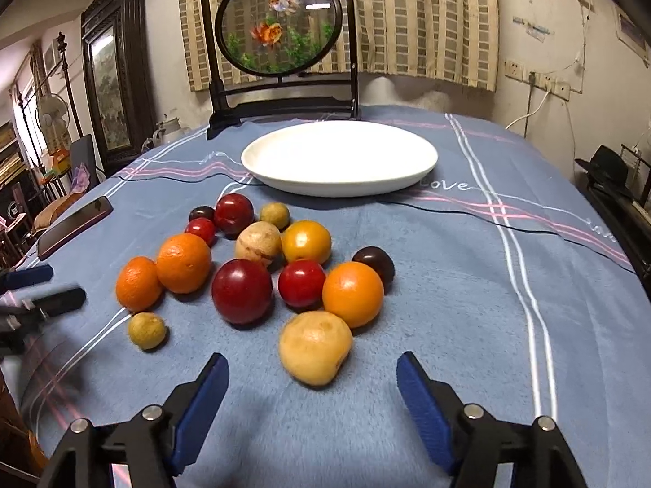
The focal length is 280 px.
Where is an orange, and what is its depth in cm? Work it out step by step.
Position in the image: (353, 290)
Endpoints: (328, 274), (379, 311)
Span in the image = √((379 - 328)² + (311 - 274)²) = 63 px
Real span ≈ 3.6 cm
Depth = focal length · real span / span in the image = 280 · 3.6 / 63 = 16.0 cm
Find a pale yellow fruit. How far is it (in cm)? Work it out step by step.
Position in the image: (315, 340)
Endpoints: (294, 377), (331, 313)
Span in the image = √((331 - 294)² + (377 - 313)²) = 74 px
Real span ≈ 3.8 cm
Depth = focal length · real span / span in the image = 280 · 3.8 / 74 = 14.4 cm
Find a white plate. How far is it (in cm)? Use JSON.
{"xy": [320, 158], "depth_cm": 36.2}
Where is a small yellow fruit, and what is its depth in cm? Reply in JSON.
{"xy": [146, 328], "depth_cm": 15.7}
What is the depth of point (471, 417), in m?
0.065
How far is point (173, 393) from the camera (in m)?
0.081
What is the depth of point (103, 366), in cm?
15.0
